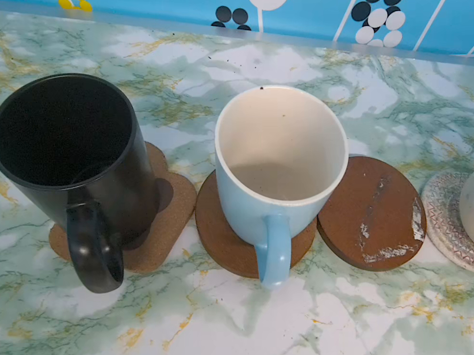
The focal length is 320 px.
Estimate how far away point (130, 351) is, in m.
0.238
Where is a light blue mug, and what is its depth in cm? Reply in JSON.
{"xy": [277, 157], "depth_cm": 25.8}
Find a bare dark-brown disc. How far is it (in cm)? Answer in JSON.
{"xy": [369, 211], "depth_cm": 30.5}
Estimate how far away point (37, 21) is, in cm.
36.5
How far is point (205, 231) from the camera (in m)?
0.275
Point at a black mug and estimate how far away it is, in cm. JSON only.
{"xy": [71, 157], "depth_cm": 24.9}
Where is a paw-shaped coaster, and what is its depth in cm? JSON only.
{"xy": [170, 211], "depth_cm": 28.4}
